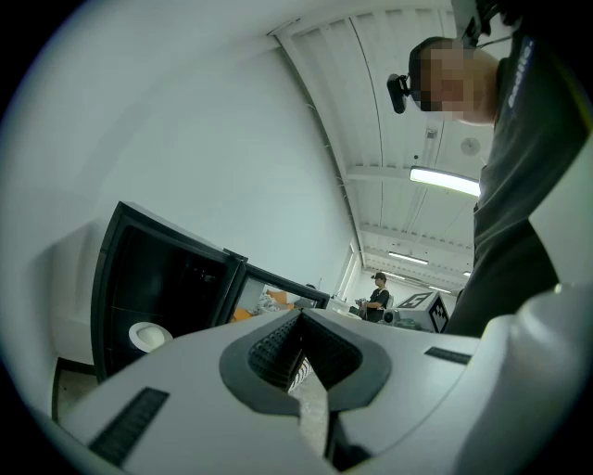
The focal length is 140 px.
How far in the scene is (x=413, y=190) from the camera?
1756mm

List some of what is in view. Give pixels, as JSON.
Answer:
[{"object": "plate", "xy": [146, 336]}, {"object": "dark fridge", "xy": [157, 278]}]

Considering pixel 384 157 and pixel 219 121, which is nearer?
pixel 219 121

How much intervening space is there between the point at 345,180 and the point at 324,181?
0.487 metres

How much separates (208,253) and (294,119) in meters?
1.481

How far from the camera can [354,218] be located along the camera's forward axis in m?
2.936

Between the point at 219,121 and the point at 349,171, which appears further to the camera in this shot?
the point at 349,171

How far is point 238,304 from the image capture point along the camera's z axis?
0.432m

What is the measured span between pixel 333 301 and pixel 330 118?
326.9 centimetres

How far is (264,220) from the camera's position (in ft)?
3.814

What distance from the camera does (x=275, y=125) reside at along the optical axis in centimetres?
101.2

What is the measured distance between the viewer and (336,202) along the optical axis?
2.228 m

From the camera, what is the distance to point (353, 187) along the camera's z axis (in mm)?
2309

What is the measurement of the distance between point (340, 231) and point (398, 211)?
3.996 feet

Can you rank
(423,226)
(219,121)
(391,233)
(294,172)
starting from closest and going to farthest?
(219,121)
(294,172)
(423,226)
(391,233)

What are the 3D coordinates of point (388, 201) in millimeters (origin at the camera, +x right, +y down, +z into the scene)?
(1656, -682, 2267)

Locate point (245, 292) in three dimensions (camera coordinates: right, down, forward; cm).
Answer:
(-18.1, 18.3, 44.1)

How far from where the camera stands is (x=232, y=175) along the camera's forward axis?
2.801ft
